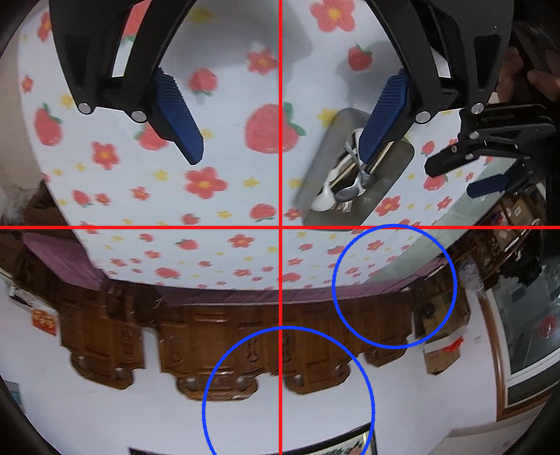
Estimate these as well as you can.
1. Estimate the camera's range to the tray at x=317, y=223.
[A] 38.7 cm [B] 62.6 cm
[A] 38.7 cm
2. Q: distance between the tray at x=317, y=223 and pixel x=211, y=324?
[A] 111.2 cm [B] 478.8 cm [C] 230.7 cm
[A] 111.2 cm
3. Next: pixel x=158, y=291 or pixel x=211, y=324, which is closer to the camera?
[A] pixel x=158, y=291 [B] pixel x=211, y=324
[A] pixel x=158, y=291
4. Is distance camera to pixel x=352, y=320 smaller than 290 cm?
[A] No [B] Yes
[B] Yes
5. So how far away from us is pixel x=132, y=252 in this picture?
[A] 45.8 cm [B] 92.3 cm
[A] 45.8 cm
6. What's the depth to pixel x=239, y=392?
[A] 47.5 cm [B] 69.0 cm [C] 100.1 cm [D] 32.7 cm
[C] 100.1 cm
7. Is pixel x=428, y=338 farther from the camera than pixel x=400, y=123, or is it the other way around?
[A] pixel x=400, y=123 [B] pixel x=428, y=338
[B] pixel x=428, y=338
